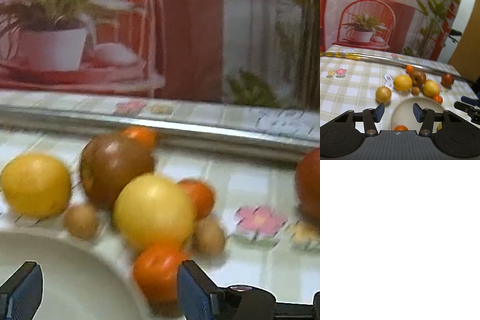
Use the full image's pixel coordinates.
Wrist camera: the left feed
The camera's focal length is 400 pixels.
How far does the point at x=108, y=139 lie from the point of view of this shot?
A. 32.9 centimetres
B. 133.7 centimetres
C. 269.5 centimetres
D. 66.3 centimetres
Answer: A
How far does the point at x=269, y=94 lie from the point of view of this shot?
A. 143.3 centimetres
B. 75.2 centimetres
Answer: B
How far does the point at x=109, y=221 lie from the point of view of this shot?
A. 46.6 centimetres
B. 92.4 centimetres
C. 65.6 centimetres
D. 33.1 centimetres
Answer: D
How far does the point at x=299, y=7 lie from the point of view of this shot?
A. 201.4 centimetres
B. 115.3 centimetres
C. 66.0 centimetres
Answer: C
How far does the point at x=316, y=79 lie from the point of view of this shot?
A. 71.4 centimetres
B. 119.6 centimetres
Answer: A
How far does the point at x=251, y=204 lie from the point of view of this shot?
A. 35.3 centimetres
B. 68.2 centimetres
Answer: A
